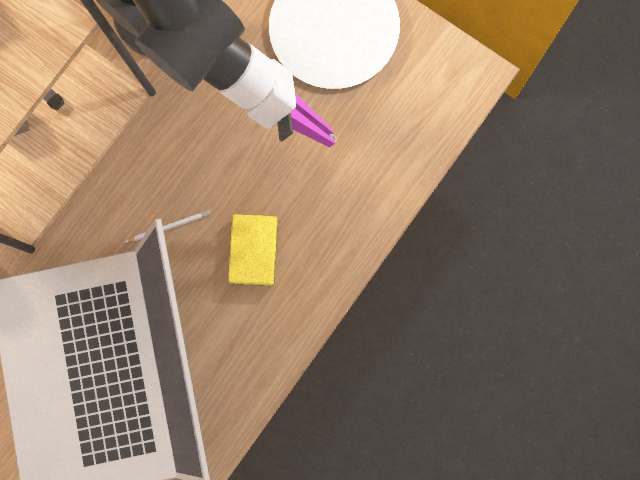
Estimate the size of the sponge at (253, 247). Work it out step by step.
Actual size ≈ 10.6 cm
Endpoints: (251, 284), (255, 215)
Apparent size = √((255 - 251)² + (284 - 215)²) = 69 px
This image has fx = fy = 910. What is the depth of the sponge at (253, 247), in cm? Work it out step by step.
Distance from the camera = focal length × actual size / apparent size = 910 × 10.6 / 69 = 139.8 cm
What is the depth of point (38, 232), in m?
1.422
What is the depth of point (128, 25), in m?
1.349
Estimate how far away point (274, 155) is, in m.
1.441
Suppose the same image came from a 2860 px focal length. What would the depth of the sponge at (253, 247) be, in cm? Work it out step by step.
Distance from the camera = focal length × actual size / apparent size = 2860 × 10.6 / 69 = 439.4 cm
